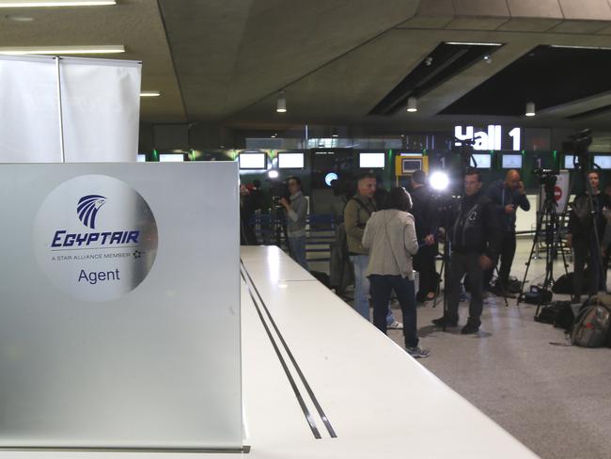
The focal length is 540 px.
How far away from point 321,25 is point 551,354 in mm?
4162

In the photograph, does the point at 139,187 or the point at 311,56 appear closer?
the point at 139,187

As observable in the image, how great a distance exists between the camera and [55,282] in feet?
2.53

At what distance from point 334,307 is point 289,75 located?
6.77 m

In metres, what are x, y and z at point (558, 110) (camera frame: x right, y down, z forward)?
(5.68, -2.67, 12.16)

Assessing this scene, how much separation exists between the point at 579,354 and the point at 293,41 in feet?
15.1

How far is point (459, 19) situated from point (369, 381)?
19.4ft

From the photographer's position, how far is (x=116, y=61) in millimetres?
1349

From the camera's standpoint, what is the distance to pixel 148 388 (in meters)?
0.79

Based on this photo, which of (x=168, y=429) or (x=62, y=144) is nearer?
(x=168, y=429)

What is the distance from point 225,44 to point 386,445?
570 cm

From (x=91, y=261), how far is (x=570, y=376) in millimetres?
3600

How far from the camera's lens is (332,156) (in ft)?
29.3

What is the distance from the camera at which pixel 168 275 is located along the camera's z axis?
0.78m

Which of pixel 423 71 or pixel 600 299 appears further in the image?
pixel 423 71

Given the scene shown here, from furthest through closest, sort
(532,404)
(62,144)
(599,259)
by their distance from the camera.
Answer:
(599,259) > (532,404) > (62,144)

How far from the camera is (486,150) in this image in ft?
33.3

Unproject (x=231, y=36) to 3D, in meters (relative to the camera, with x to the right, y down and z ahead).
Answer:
(-0.77, -2.01, 5.64)

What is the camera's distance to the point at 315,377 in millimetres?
1200

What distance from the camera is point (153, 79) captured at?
24.2ft

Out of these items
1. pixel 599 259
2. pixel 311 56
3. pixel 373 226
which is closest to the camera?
pixel 373 226

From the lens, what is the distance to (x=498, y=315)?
5.45 m

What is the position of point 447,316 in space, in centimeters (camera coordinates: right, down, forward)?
(131, 80, 500)
